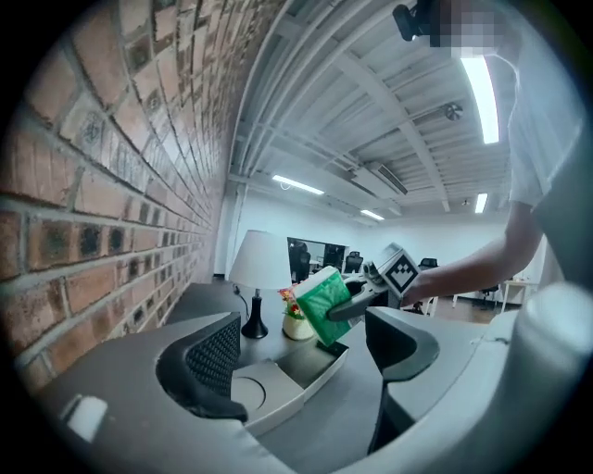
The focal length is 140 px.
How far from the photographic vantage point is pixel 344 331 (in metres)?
0.241

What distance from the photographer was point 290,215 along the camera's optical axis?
4117 mm

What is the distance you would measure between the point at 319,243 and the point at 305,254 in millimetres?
2266

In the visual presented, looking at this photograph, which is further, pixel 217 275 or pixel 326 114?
pixel 217 275

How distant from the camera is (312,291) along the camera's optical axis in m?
0.227

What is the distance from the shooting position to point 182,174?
40.5 cm

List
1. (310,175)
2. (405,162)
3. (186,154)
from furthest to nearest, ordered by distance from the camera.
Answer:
(310,175)
(405,162)
(186,154)

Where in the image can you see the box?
(278, 393)

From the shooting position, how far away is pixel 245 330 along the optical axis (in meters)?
0.429

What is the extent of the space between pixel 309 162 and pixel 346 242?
10.822ft

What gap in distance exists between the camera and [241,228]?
11.479 feet

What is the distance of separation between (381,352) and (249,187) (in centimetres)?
373.3

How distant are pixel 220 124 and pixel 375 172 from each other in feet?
8.434

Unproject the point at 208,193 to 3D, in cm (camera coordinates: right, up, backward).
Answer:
(-74.8, 35.9, -101.3)

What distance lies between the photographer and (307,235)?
434.3cm

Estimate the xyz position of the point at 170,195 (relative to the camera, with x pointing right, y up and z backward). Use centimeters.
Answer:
(-41.4, 13.5, -35.1)

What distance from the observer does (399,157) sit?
6.823ft

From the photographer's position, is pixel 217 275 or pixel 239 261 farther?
pixel 217 275

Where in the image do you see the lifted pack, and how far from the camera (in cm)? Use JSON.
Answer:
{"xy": [327, 304], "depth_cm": 23.4}
